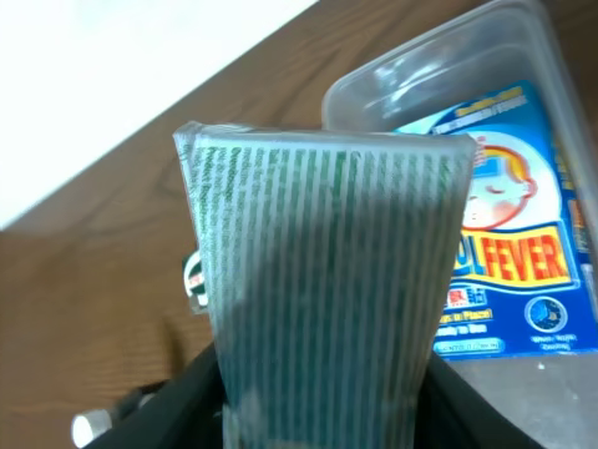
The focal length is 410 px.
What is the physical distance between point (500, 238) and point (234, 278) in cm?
22.8

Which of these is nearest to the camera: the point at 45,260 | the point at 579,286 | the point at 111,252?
the point at 579,286

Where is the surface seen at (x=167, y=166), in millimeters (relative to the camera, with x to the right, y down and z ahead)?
(-167, -74, 523)

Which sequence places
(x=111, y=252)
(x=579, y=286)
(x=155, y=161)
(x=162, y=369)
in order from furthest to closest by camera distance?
(x=111, y=252) > (x=155, y=161) > (x=162, y=369) > (x=579, y=286)

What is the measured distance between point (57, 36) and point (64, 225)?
367mm

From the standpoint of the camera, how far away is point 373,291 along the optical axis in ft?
0.229

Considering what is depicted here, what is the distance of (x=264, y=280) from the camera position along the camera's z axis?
71mm

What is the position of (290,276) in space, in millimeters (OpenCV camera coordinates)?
(-1, 9, 70)

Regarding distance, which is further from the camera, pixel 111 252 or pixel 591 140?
pixel 111 252

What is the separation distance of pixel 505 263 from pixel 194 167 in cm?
23.6

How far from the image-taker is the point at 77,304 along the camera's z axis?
2.029 ft

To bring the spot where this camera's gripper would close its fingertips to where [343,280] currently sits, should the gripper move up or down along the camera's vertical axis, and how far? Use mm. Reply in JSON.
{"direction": "up", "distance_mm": 25}

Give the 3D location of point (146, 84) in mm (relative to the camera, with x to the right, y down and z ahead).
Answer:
(-176, -162, 473)

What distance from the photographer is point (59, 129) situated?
53.3 centimetres

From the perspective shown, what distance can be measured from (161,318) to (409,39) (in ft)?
1.341

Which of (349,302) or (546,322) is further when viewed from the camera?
(546,322)

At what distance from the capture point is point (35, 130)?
52.8 centimetres

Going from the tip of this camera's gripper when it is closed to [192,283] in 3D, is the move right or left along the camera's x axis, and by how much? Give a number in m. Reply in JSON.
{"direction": "left", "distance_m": 0.115}

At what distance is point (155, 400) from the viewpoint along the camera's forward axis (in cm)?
6.5

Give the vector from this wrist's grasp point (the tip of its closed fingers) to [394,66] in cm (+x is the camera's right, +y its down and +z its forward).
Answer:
(5.4, -13.0, 14.7)

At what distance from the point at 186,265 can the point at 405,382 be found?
1.276 feet

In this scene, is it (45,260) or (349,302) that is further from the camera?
(45,260)

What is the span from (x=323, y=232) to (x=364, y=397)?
0.033 metres

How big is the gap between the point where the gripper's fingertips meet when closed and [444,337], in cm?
19.8

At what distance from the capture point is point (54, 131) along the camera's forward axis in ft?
1.764

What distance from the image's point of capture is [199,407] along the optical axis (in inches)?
2.75

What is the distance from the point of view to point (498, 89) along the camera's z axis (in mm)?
264
